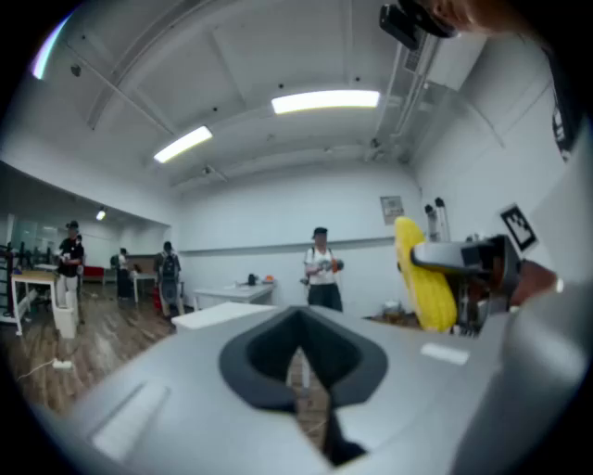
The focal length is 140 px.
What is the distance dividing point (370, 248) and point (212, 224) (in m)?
3.288

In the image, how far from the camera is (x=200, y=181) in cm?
293.4

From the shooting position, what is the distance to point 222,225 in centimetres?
282.1

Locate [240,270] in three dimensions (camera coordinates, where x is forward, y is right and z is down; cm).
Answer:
(266.7, -115.5, 68.1)

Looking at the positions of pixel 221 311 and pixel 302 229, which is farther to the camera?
pixel 302 229

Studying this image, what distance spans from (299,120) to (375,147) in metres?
1.289

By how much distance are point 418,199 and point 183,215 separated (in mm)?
5512

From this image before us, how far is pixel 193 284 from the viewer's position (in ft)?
9.341

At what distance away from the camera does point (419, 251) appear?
0.132 meters

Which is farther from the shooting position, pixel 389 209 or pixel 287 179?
pixel 287 179

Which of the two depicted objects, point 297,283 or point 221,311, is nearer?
point 221,311

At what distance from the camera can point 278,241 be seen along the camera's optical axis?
253.6cm

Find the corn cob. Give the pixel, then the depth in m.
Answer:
(424,282), 0.122 m

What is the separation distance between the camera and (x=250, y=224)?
269.7 centimetres

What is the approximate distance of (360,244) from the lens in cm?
231.1

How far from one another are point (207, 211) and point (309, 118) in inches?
114.82

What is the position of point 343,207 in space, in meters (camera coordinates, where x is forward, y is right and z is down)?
(2.423, 0.823, -0.532)

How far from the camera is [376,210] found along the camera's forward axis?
7.593ft
